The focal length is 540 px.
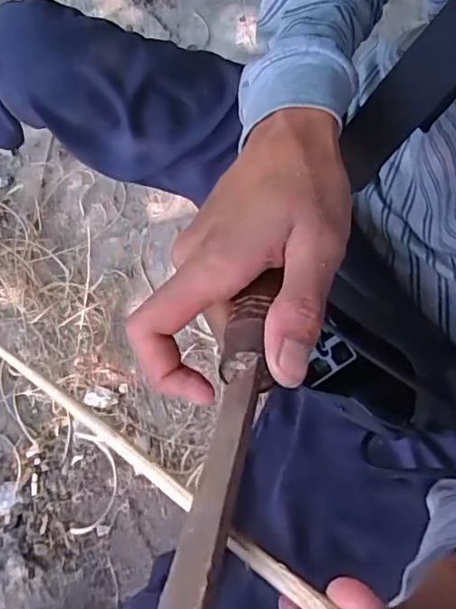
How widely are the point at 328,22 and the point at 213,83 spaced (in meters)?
0.205

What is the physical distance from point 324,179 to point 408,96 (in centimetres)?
9.6

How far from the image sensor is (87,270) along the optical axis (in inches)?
36.68

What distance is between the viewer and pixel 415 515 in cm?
48.6

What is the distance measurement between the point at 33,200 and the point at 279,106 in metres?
0.751

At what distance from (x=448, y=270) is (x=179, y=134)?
0.890 ft

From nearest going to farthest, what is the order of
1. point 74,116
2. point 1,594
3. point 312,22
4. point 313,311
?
1. point 313,311
2. point 312,22
3. point 74,116
4. point 1,594

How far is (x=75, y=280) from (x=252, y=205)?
2.433ft

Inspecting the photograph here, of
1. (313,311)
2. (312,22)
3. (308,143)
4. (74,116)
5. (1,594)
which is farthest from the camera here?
(1,594)

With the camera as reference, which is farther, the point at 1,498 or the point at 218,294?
the point at 1,498

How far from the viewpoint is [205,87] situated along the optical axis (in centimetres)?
50.0

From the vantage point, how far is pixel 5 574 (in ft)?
2.858

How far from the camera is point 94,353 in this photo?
3.012 ft

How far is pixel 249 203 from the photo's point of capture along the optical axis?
0.809 feet

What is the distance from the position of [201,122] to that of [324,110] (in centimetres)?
26.5

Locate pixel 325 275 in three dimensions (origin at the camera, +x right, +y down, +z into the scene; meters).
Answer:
(0.040, -0.015, 0.234)

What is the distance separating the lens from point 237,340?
242 millimetres

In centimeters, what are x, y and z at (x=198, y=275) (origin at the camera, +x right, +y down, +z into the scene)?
(-1.4, -1.5, 23.9)

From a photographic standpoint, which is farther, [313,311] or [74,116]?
[74,116]

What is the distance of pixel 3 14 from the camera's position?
1.460 ft

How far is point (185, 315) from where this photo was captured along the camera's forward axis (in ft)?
0.794

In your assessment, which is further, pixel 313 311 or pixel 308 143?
pixel 308 143

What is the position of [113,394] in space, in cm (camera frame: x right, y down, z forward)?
(-19.5, 13.8, 92.9)
